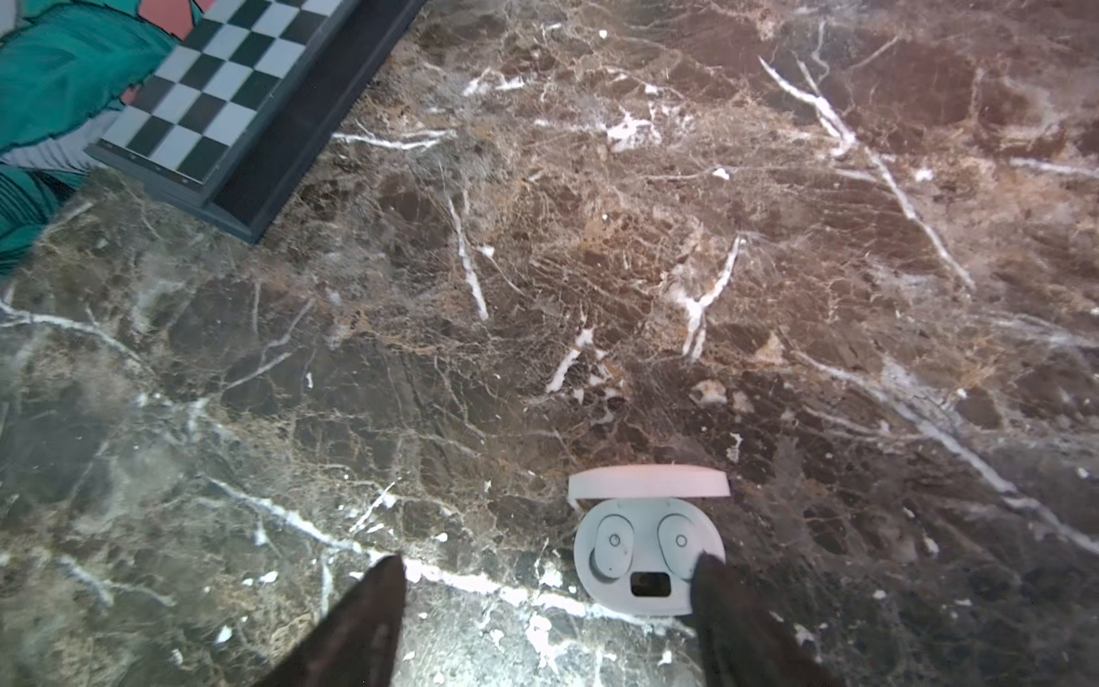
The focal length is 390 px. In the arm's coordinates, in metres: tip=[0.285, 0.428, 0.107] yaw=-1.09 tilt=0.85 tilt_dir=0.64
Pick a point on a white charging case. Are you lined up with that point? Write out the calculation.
White charging case: pixel (612, 591)
Spot straight below the gripper: (572, 549)
Offset right in the image: about 0.016 m
Offset up in the image: about -0.015 m
Image right, in the arm's axes = (cos(yaw), sin(yaw)) = (cos(-1.09), sin(-1.09)) = (0.462, -0.887)
Image up, in the arm's axes = (-sin(yaw), cos(yaw)) = (0.887, 0.462)
Move = offset right * image right + offset up * image up = 0.016 * (0.462, -0.887) + (-0.015) * (0.887, 0.462) = (-0.006, -0.021) m
New position = tip + move = (0.285, 0.428) + (-0.006, -0.021) = (0.279, 0.407) m
Distance to move = sqrt((-0.006)^2 + (-0.021)^2) = 0.022 m
Lined up (within 0.02 m)? 0.022 >= 0.02, so no
